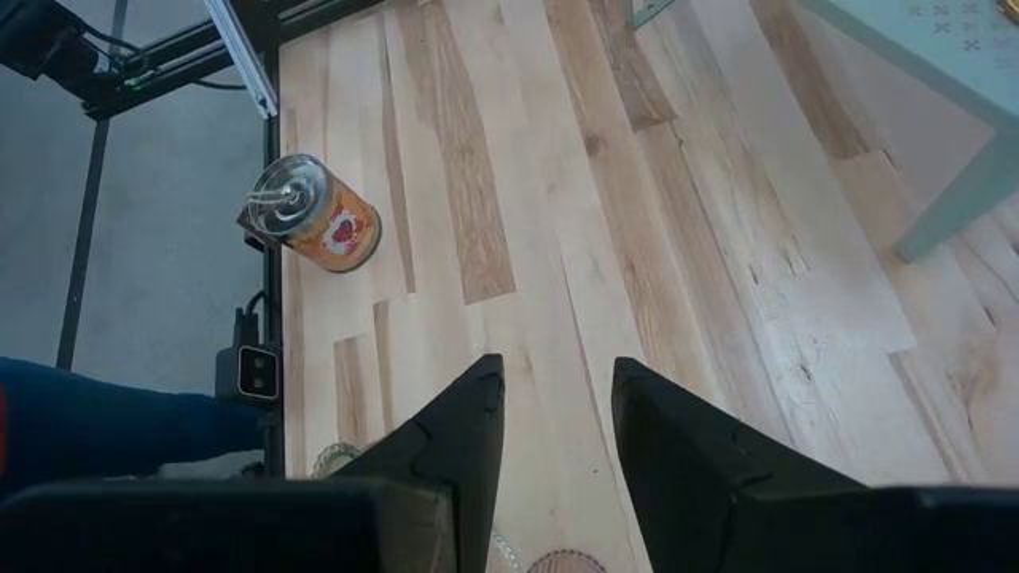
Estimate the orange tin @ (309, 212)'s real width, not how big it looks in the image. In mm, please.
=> 72
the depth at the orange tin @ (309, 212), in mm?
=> 421
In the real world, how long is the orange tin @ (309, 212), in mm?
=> 112
